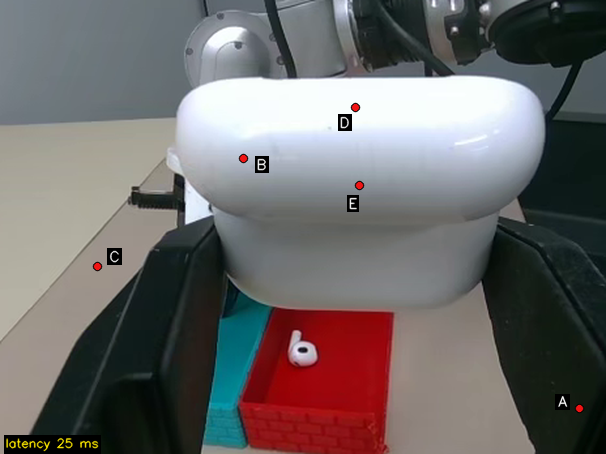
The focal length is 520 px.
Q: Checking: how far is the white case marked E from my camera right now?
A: Approximately 7.4 cm.
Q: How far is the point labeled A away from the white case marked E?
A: Approximately 4.0 cm.
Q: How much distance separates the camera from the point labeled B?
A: Approximately 7.4 cm.
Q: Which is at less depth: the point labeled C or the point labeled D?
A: The point labeled D.
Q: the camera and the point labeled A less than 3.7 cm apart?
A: Nope.
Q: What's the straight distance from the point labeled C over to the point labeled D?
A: Approximately 40.5 cm.
